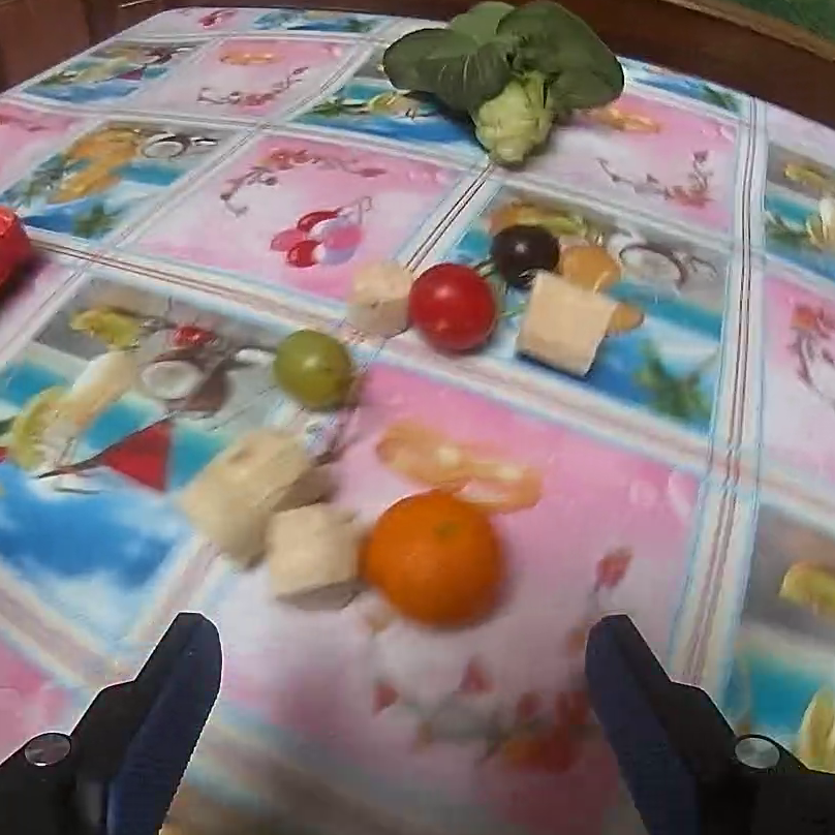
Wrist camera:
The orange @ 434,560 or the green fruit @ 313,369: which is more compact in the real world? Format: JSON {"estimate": "green fruit"}
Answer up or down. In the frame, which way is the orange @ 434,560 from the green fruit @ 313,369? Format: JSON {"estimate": "down"}
